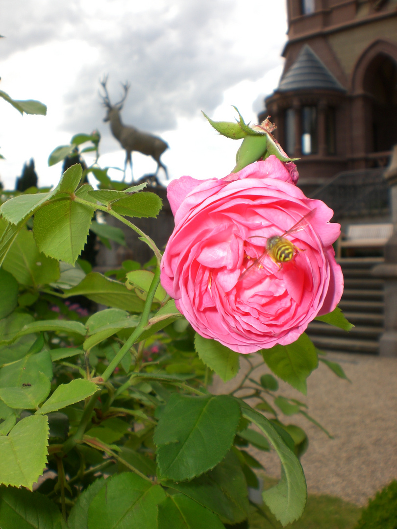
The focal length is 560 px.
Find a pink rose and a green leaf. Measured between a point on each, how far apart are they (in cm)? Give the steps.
Pink rose: pixel (234, 249), depth ≈ 26.0 cm
Green leaf: pixel (290, 473), depth ≈ 26.2 cm
Offset in the image plane ≈ 10.8 cm
Depth offset = 26.2 - 26.0 = 0.2 cm
Distance = sqrt(offset in the image plane^2 + depth offset^2) = sqrt(10.8^2 + 0.2^2) = 10.8 cm
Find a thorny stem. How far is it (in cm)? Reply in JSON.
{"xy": [116, 361], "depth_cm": 26.3}
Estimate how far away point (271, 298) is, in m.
0.263
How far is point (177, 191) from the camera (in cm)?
26.0
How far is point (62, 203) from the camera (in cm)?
26.8
